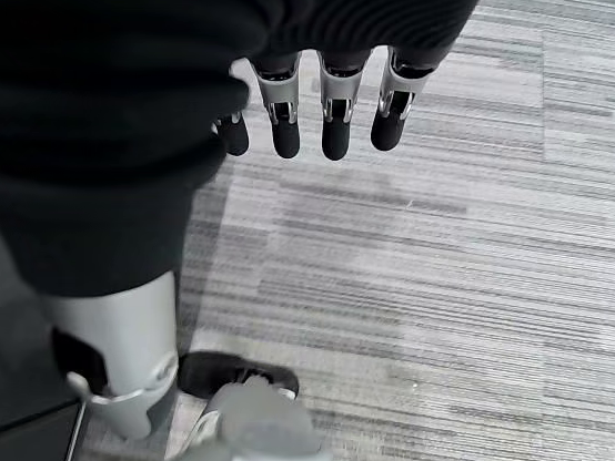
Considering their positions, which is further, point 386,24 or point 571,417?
point 571,417

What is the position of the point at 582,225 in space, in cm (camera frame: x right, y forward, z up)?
(46.4, 59.4, 0.8)

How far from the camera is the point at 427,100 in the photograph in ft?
2.158

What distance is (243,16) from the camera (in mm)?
63

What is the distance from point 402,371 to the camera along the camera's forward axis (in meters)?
0.551

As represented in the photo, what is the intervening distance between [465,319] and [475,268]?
0.086 metres

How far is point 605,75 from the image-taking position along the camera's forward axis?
0.666 metres

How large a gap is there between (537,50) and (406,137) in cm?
32.1

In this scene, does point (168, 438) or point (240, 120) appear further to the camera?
point (168, 438)

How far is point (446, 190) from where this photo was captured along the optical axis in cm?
61.4

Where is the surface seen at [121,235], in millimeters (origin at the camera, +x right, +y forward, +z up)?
(-34, 65, -1)

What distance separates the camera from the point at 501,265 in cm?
58.0

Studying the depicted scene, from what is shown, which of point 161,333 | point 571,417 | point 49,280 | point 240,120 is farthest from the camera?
point 571,417

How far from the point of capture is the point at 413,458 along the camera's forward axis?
0.524 meters

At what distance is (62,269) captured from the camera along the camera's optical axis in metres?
0.062

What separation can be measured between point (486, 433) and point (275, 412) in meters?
0.407

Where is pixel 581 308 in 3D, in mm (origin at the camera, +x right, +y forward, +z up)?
(438, 561, -125)

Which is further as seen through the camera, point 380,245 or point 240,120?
point 380,245

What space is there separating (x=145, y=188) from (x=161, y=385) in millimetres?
62

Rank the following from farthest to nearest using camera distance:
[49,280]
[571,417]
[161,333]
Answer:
[571,417]
[161,333]
[49,280]

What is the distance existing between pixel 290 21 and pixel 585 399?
692 millimetres

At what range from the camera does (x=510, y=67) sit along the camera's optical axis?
673 millimetres

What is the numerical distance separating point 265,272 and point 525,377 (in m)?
0.438
